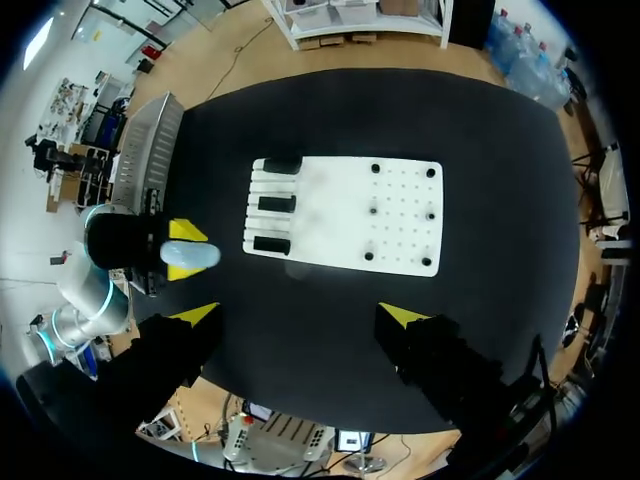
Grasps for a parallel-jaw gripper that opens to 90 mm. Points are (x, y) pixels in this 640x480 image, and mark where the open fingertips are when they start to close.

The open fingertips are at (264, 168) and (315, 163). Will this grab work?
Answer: Yes

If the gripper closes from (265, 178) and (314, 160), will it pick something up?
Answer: Yes

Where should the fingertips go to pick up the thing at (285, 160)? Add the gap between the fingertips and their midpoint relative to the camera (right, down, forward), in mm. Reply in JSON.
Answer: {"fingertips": [[286, 183], [290, 154]], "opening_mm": 47, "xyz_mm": [-28, -99, 314]}

